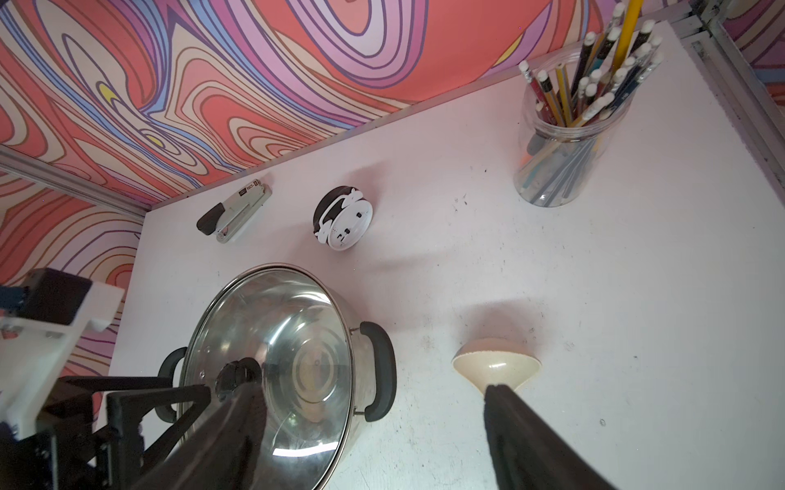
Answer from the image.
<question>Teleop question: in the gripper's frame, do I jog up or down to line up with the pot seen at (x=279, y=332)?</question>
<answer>Down</answer>
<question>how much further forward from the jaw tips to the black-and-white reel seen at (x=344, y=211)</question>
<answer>30.3 cm</answer>
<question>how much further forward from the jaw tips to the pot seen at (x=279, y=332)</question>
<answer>29.1 cm</answer>
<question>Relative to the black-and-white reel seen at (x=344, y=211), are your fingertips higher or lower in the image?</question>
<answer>Lower</answer>
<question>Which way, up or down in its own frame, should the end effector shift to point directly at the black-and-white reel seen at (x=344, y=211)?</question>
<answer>Down</answer>
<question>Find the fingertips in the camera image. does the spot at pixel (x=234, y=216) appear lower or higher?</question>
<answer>Higher</answer>
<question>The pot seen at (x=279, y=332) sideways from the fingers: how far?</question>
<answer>17.2 cm left</answer>
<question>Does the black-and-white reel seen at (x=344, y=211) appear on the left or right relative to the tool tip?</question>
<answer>Left</answer>
